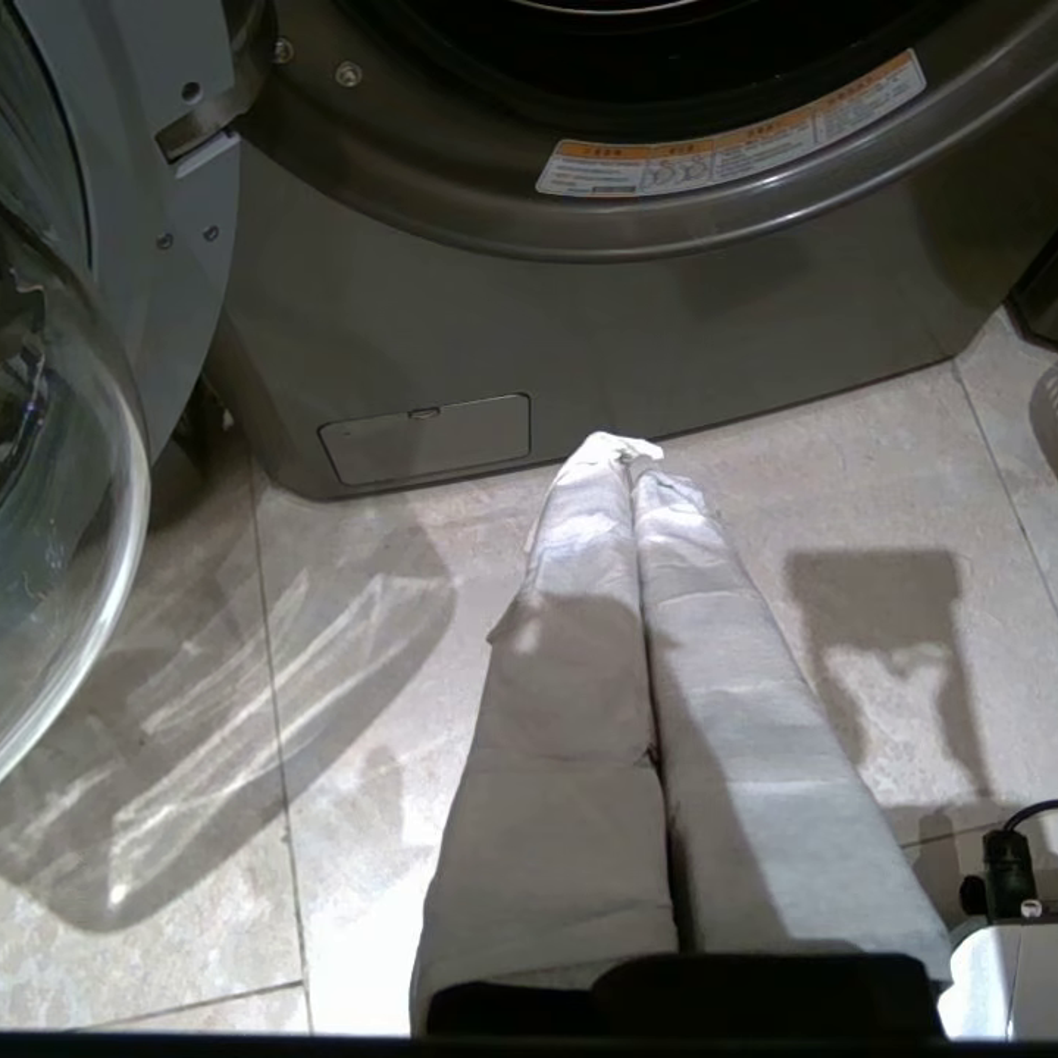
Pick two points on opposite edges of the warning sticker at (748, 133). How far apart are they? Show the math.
True size ≈ 23.7 cm
Edges: (537, 189), (924, 88)
Apparent size = √((924 − 537)² + (189 − 88)²) = 400 px
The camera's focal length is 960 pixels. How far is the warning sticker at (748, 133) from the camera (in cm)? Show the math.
Depth = focal length × true size ÷ apparent size = 960 × 23.7 ÷ 400 = 56.9 cm
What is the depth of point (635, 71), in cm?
53.3
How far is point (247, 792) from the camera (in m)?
0.74
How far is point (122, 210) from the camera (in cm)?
36.0
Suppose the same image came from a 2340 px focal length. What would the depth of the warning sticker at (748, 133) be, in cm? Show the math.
Depth = focal length × true size ÷ apparent size = 2340 × 23.7 ÷ 400 = 138.6 cm
